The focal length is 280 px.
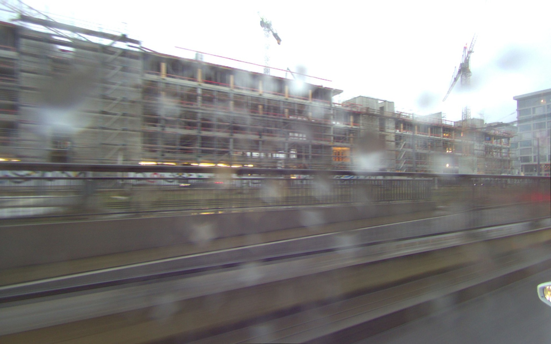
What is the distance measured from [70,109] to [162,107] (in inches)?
519

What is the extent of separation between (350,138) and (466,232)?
5804 cm

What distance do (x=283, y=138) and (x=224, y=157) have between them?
36.6 ft

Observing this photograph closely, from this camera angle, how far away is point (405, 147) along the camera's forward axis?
69423 mm

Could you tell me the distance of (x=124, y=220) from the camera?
708cm

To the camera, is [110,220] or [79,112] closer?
[110,220]

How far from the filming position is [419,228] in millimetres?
4109

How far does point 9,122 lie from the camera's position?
36.2 m

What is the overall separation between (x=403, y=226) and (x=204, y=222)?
18.7 ft

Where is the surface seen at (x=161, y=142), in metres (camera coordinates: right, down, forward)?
(-17.34, -4.64, 42.34)

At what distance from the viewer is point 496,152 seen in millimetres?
30458

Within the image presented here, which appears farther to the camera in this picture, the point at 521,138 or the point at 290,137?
the point at 290,137

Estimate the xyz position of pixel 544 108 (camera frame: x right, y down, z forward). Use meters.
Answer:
(11.88, -2.82, 12.59)

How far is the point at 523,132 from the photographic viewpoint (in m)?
13.0

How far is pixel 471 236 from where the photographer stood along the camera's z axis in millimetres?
4583

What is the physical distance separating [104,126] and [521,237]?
44.1 metres

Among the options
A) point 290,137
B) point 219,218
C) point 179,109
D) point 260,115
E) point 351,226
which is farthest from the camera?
point 290,137

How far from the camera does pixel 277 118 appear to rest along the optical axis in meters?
51.7

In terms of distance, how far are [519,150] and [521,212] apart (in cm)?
992

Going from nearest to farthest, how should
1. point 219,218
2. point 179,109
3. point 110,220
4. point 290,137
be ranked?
point 110,220 → point 219,218 → point 179,109 → point 290,137

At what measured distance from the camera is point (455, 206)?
4537mm

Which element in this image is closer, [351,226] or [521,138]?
[351,226]

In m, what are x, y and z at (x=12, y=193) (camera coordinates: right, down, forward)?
(-18.53, 1.27, 19.75)
